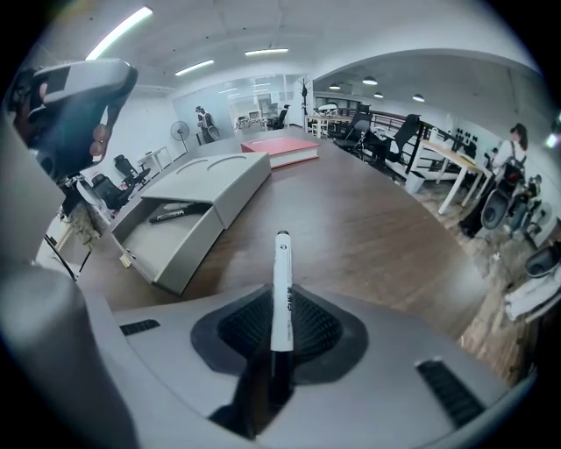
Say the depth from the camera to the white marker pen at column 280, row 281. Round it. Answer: 0.10 m
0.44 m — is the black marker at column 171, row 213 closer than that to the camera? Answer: Yes
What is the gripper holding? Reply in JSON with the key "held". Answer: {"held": "white and black pen or marker"}
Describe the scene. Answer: A brown tabletop holds a pale box with an open drawer and a red item with white sides behind it. Part of a gripper fills the bottom of the view, and another device is at the upper left. Beyond the table is a bright room with chairs, desks, a fan and people.
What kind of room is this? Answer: An open office or workshop
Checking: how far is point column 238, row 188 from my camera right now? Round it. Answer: 0.18 m
